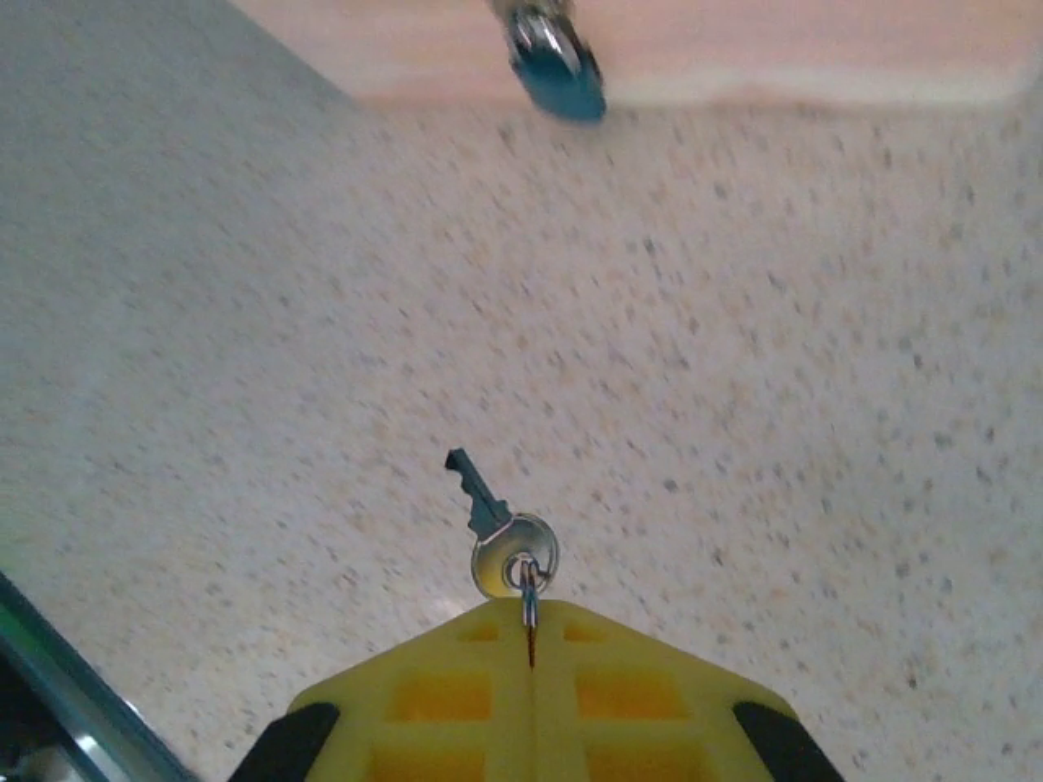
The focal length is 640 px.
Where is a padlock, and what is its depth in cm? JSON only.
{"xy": [551, 54], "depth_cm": 17.3}
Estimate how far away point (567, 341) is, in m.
0.209
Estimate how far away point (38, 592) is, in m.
0.318
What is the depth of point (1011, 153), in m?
0.162
